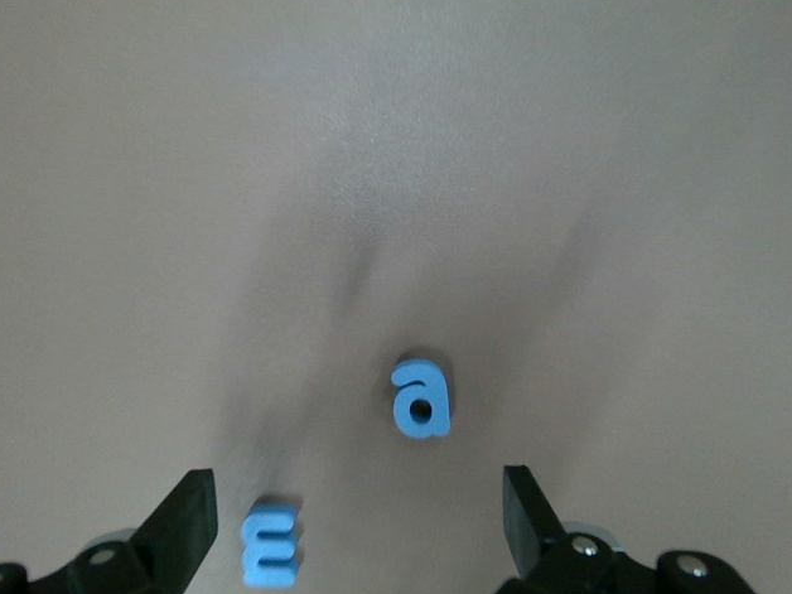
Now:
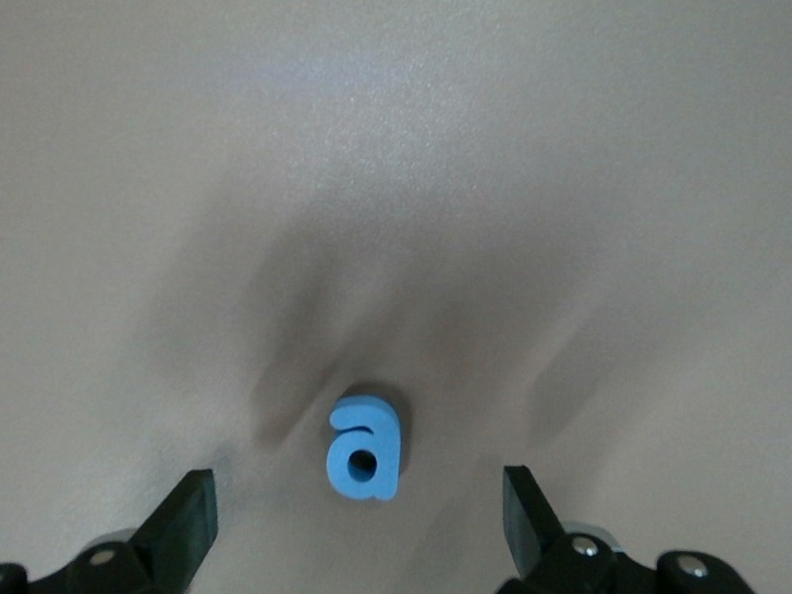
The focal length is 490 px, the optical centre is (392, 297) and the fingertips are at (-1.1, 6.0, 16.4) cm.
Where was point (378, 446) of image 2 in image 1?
[431, 395]
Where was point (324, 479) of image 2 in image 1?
[393, 425]
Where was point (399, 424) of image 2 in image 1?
[445, 377]
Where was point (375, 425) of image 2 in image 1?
[426, 379]
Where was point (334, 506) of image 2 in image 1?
[403, 446]
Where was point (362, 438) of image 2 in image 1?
[418, 390]
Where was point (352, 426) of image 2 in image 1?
[409, 382]
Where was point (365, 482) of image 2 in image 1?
[424, 424]
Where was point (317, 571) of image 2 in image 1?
[396, 501]
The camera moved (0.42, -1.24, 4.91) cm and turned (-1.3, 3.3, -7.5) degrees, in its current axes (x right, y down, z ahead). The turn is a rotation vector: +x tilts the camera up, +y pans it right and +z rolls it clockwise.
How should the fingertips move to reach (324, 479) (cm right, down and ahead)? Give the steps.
Same point in image 1: (393, 425)
Lens distortion: small
With the camera's turn undone = (393, 425) rotated by (1.3, -3.3, 7.5) degrees = (349, 411)
Shift in y = 411 - 479 = -68 px
Pixels from centre = 411 - 297 = 114 px
Depth = (focal length · move down - pixels from centre · move ahead) / shift = (490 · (-1.24) - 114 · 4.91) / (-68) = (-607.6 - 559.74) / (-68) = -1167.34 / (-68) = 17.2 cm
Right of the camera = (x - centre x) · depth / focal length = (324 - 392) · 17.2 / 490 = -2.4 cm
Down from the camera = (y - centre y) · depth / focal length = (479 - 297) · 17.2 / 490 = 6.4 cm
From the fingertips = (right, down, depth) - fingertips = (-2.4, 6.4, 17.2) - (-1.1, 6.0, 16.4) = (-1.3, 0.4, 0.8) cm
Between the fingers? maybe
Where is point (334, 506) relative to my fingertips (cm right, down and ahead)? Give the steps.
Same point in image 1: (403, 446)
Lens distortion: small
With the camera's turn undone = (403, 446) rotated by (1.3, -3.3, 7.5) degrees = (356, 432)
Shift in y = 432 - 506 = -74 px
Pixels from centre = 432 - 297 = 135 px
Depth = (focal length · move down - pixels from centre · move ahead) / shift = (490 · (-1.24) - 135 · 4.91) / (-74) = (-607.6 - 662.85) / (-74) = -1270.45 / (-74) = 17.2 cm
Right of the camera = (x - centre x) · depth / focal length = (334 - 392) · 17.2 / 490 = -2.0 cm
Down from the camera = (y - centre y) · depth / focal length = (506 - 297) · 17.2 / 490 = 7.3 cm
From the fingertips = (right, down, depth) - fingertips = (-2.0, 7.3, 17.2) - (-1.1, 6.0, 16.4) = (-0.9, 1.3, 0.8) cm
Between the fingers? maybe
